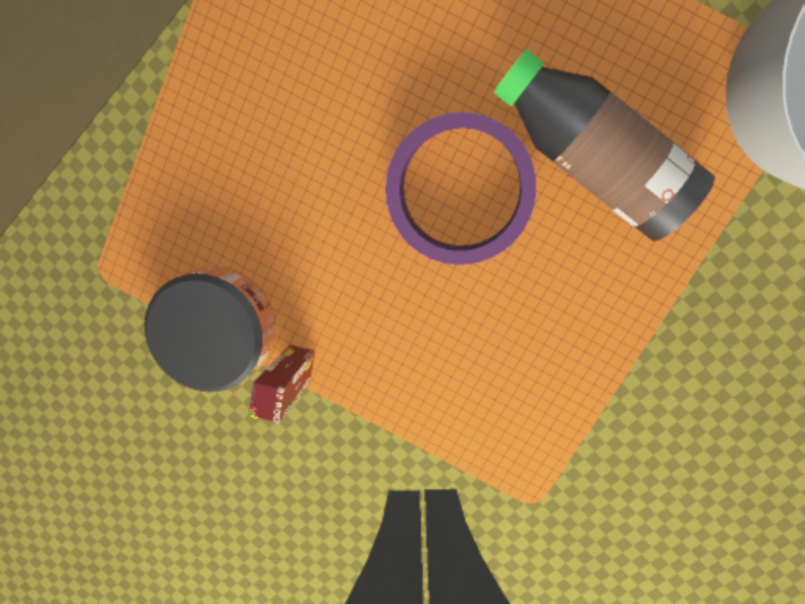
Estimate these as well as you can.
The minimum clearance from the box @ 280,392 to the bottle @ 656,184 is 205 mm.
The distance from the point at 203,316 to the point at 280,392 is 84 mm.
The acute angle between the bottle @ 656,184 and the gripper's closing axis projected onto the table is 39 degrees.
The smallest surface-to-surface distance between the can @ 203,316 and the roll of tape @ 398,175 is 110 mm.
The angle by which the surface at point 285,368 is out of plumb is 0 degrees.
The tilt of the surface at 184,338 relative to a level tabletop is 0 degrees.
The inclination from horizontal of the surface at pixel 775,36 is 89 degrees.
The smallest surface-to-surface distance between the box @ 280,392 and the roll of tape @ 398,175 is 109 mm.
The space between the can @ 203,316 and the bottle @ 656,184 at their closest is 205 mm.
